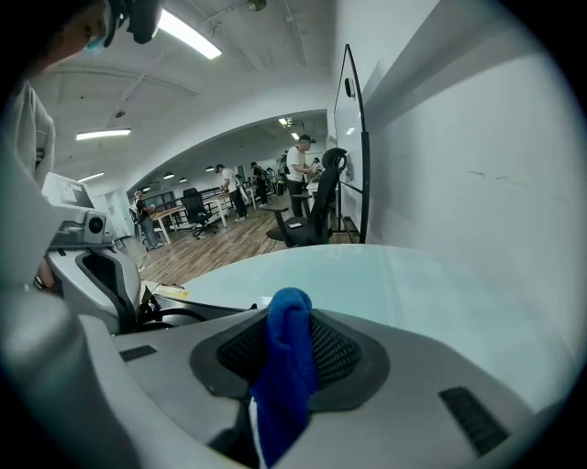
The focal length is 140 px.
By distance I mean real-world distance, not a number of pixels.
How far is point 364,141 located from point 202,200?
3.59 metres

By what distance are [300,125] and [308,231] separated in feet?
14.58

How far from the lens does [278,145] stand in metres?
4.03

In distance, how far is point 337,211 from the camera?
6.427 feet

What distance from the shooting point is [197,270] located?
5.572 feet

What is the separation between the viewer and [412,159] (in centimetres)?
57.8

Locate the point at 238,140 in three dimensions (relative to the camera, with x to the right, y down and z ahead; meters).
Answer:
(-1.834, -3.274, 3.808)

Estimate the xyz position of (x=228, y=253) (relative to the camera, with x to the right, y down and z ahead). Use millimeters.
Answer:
(-1009, 212, 2034)

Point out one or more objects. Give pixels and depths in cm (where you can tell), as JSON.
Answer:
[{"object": "blue cloth", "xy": [286, 366]}, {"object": "whiteboard", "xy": [353, 137], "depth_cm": 72.2}]

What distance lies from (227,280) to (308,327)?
28.5cm

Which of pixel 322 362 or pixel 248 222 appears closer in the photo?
pixel 322 362

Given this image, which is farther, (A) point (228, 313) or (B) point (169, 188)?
(B) point (169, 188)

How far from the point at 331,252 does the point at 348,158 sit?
930 mm

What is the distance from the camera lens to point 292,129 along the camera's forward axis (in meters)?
3.74

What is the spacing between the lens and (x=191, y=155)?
3648 mm

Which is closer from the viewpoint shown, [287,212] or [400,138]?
[400,138]

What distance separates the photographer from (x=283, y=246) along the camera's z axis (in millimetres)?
1979

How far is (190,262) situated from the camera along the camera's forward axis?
75.37 inches
